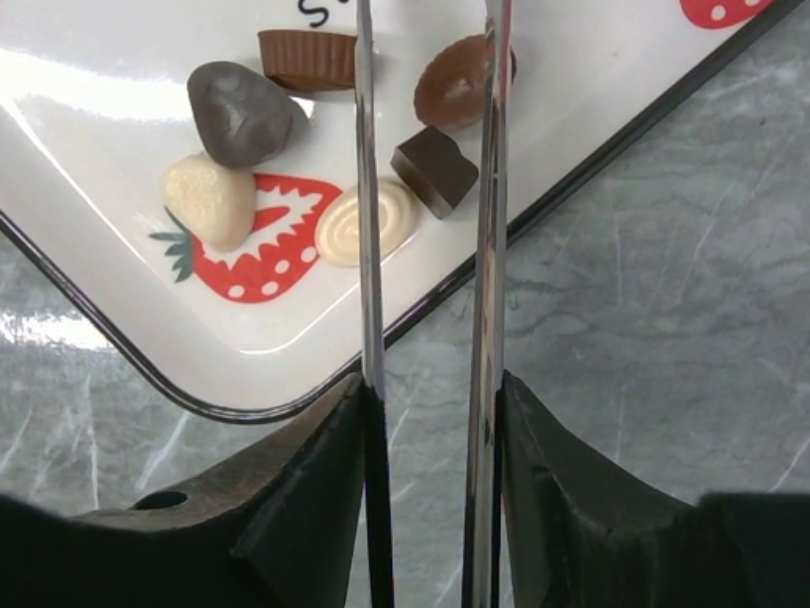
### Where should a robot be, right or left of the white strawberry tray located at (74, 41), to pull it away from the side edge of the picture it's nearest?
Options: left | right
right

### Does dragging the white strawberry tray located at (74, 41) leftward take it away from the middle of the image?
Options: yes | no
yes

